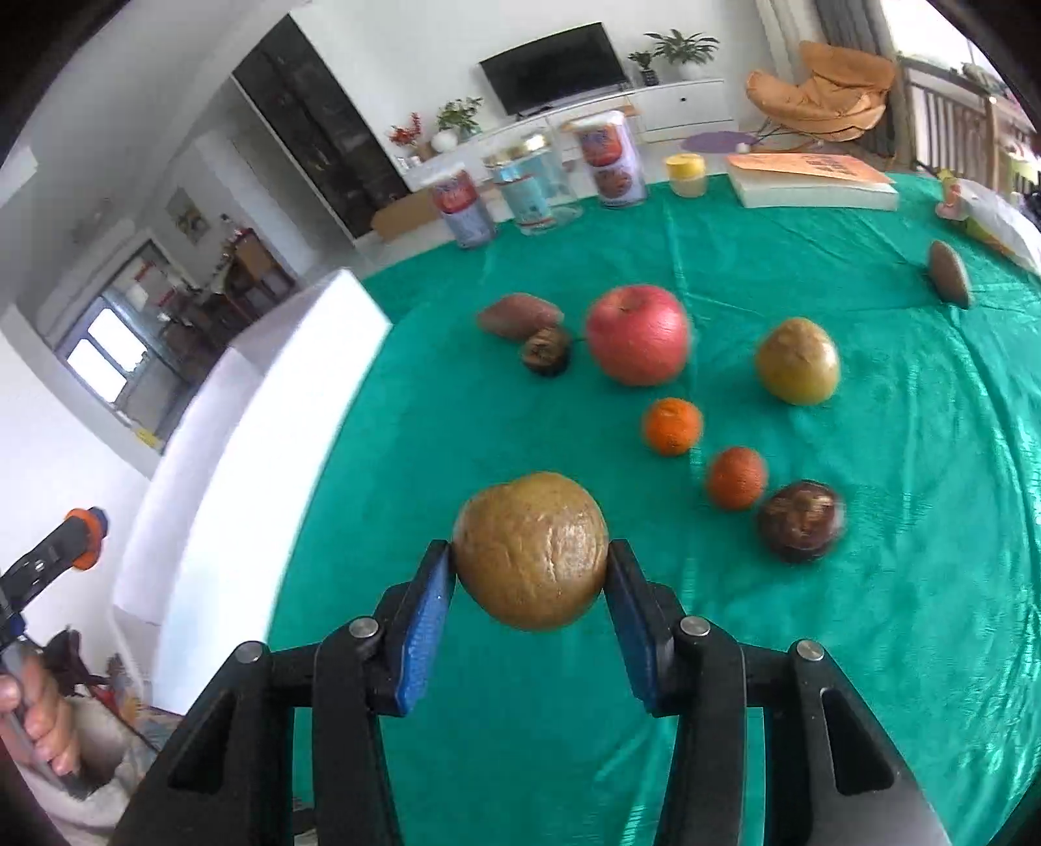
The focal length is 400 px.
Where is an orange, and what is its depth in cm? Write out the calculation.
Pixel: (670, 421)
Edge pixels: (672, 397), (672, 455)
Apparent span = 455 - 397 = 58 px
Actual span: about 3.2 cm
Distance = focal length * actual span / apparent span = 400 * 3.2 / 58 = 22.1 cm
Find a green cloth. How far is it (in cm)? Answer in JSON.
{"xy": [529, 741], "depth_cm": 16.0}
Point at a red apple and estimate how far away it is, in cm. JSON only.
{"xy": [637, 327], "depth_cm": 21.5}
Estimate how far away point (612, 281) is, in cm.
33.6
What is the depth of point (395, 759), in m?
0.174
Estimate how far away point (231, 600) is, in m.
0.240
